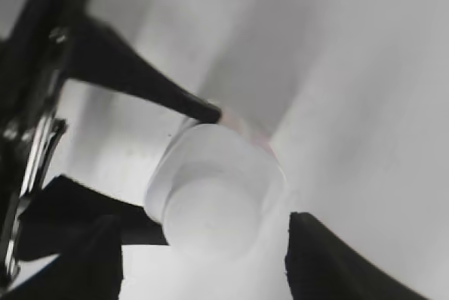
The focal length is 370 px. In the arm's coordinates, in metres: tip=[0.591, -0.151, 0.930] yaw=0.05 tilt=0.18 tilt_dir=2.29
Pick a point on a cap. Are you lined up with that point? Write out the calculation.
Cap: pixel (212, 208)
Spot straight below the gripper: (211, 213)
Offset right in the picture ≈ 0.001 m
Offset up in the picture ≈ 0.002 m
Picture right, in the arm's axes = (cos(yaw), sin(yaw)) = (cos(0.05), sin(0.05)) = (0.999, 0.050)
Picture up, in the arm's axes = (-sin(yaw), cos(yaw)) = (-0.050, 0.999)
Move = offset right × picture right + offset up × picture up = 0.001 × (0.999, 0.050) + 0.002 × (-0.050, 0.999) = (0.001, 0.002) m
Target = tip + move = (0.591, -0.151) + (0.001, 0.002) = (0.592, -0.149) m
Length of the move = √(0.001² + 0.002²) = 0.002 m
Lined up (within 0.02 m)? 0.002 < 0.02, so yes
